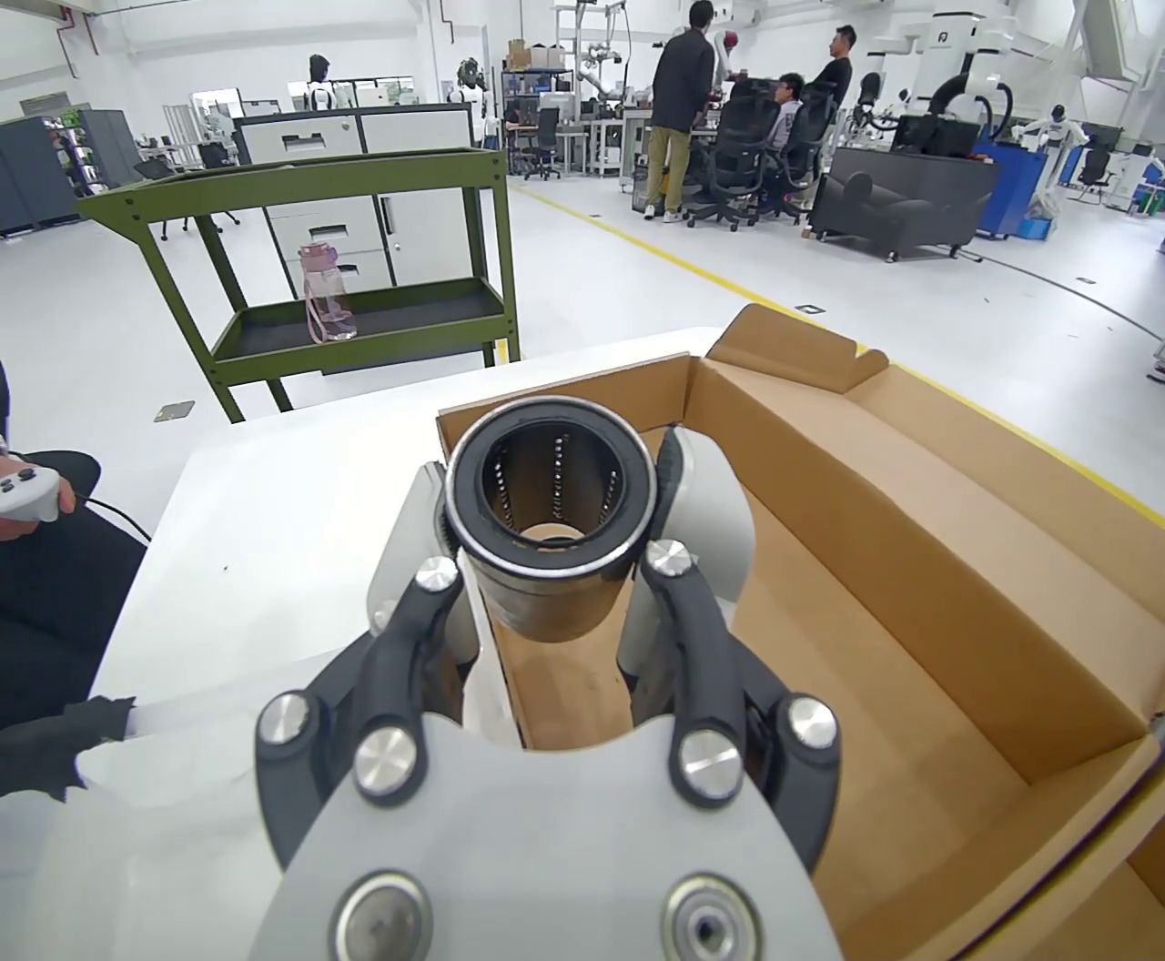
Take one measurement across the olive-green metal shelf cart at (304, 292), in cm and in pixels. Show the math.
Physical size ≈ 38.0 cm
Edge pixels: (288, 162), (314, 369)
Size in the image = sqrt((314 - 288)^2 + (369 - 162)^2) = 209 px
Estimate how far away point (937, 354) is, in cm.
175.9
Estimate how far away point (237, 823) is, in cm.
18.4
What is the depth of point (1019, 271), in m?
2.609
